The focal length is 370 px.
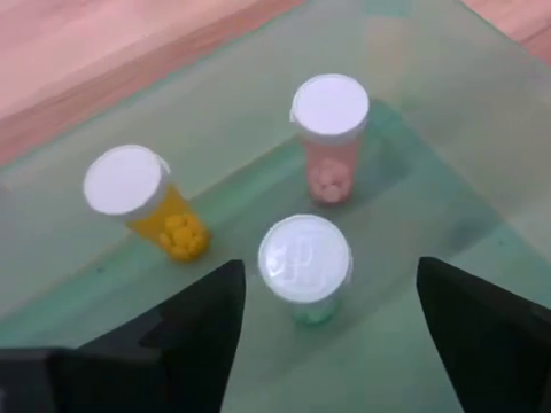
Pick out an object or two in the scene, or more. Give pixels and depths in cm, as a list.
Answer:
- white-capped bottle (305,263): 11.2 cm

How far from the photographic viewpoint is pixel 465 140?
190 mm

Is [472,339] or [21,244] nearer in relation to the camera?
[472,339]

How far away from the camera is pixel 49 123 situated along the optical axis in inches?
9.17

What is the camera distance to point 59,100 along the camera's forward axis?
0.240 m

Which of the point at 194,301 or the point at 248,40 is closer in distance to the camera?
the point at 194,301

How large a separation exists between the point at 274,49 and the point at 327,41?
33 millimetres

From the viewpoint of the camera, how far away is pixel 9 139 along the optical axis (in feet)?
0.761

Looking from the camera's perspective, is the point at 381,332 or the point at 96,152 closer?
the point at 381,332

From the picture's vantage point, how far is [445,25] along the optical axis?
22.4cm

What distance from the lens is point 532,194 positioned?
0.174m

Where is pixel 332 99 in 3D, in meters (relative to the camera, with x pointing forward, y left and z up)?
(0.135, -0.021, 0.039)

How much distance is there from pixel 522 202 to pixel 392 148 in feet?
0.223

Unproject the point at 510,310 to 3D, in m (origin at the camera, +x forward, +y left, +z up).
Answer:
(0.068, -0.045, -0.020)

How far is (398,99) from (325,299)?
14.2cm

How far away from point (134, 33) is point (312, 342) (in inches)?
9.03

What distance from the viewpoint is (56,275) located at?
0.189 meters

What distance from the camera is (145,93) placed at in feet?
0.764
